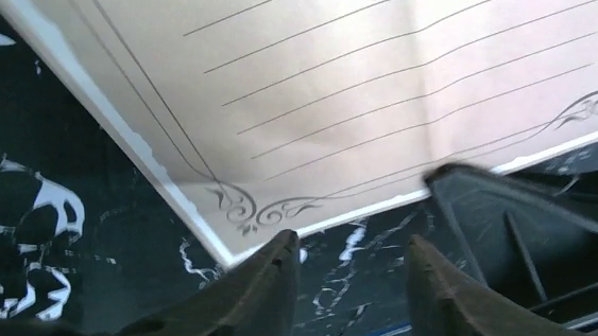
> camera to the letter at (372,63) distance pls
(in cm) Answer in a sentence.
Measured from the camera, the letter at (372,63) is 15.6 cm away.
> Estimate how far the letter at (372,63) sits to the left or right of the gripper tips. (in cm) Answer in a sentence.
The lateral shift required before the jaws line up with the letter at (372,63) is 0.7 cm to the right.
